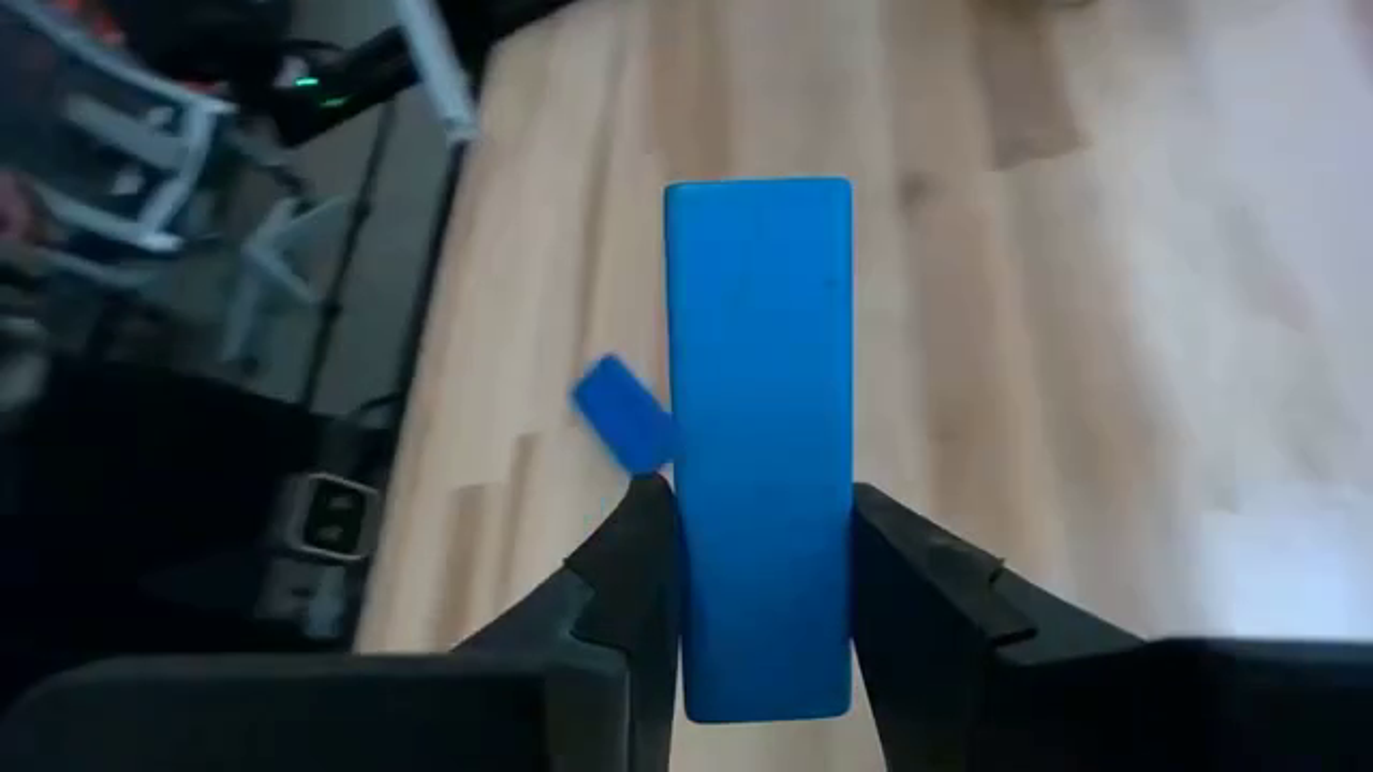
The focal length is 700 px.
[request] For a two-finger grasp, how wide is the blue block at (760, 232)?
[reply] It's about 2.4 centimeters across.
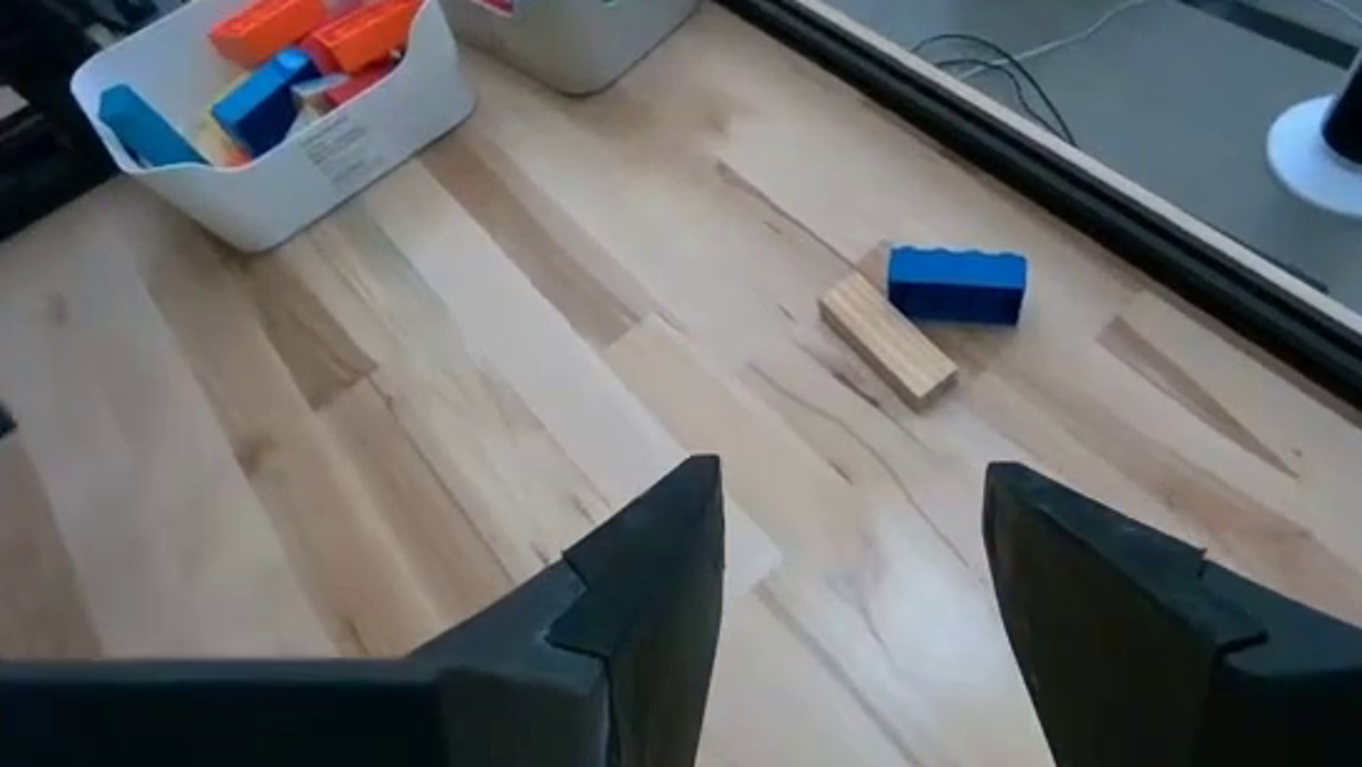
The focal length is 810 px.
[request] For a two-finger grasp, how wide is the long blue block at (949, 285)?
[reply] It's about 3.4 centimeters across.
